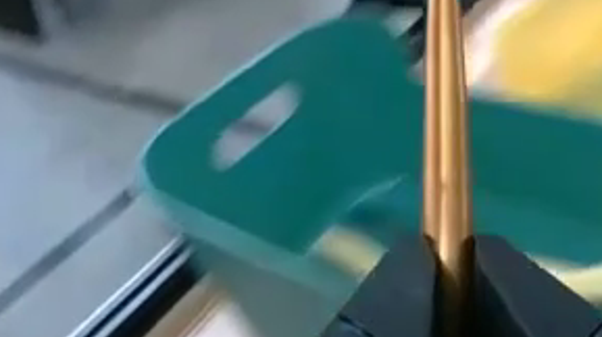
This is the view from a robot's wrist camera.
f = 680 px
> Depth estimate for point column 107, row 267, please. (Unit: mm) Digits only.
1820
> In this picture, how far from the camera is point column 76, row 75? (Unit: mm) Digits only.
2814
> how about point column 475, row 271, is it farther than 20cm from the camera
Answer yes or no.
no
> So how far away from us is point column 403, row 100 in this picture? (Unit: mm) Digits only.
408
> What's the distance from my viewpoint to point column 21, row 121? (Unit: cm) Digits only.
259.9
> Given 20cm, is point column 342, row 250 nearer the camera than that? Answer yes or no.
no
